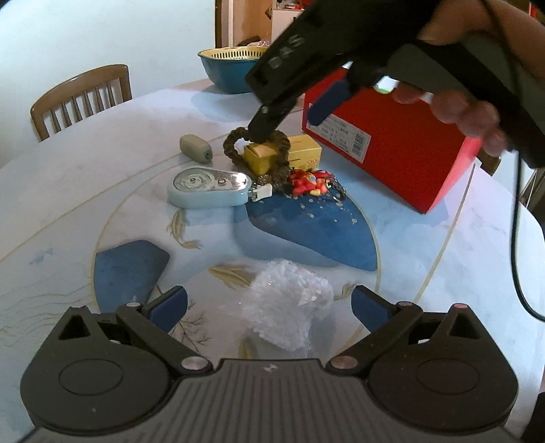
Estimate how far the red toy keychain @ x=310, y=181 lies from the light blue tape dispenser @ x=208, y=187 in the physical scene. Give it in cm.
I get 9.5 centimetres.
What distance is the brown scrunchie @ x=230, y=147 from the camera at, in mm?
It's roughly 247 millimetres from the lens.
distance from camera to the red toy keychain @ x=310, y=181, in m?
It's about 0.236 metres away.
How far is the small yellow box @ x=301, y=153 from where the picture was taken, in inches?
Maybe 9.7 inches.
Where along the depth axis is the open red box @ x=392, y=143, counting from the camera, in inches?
Depth: 9.2 inches.
